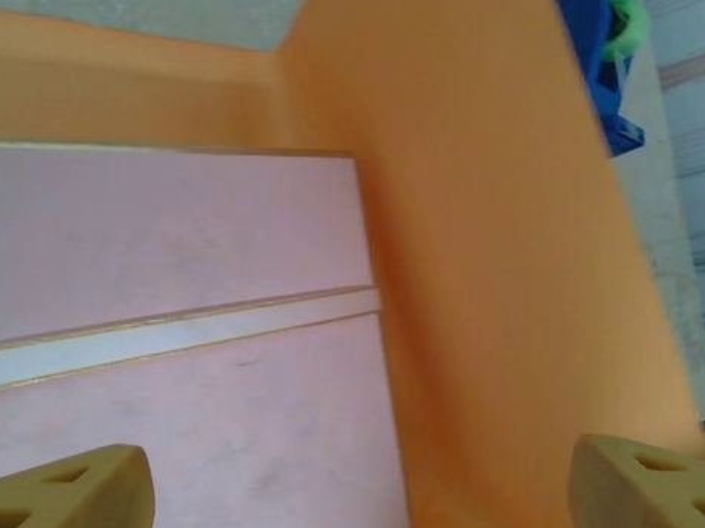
Work out how far pixel <206, 285> is from pixel <218, 441>. Measure in millimeters. 45 millimeters
What is the depth value of pixel <94, 412>? Measure in millimeters. 150 millimeters
Which is at less depth: pixel <82, 459> or pixel <286, 510>? Pixel <82, 459>
What distance is pixel <347, 491> from the camera at? Measure in millimeters. 199 millimeters
Tell me if pixel <218, 441> is nearer to the camera than 70 millimeters. True or false? False
How far from the camera would you say pixel <127, 261> is? Measure in millimeters. 160 millimeters
Is pixel <206, 285> at less than 90 millimeters from the camera? True or false? False
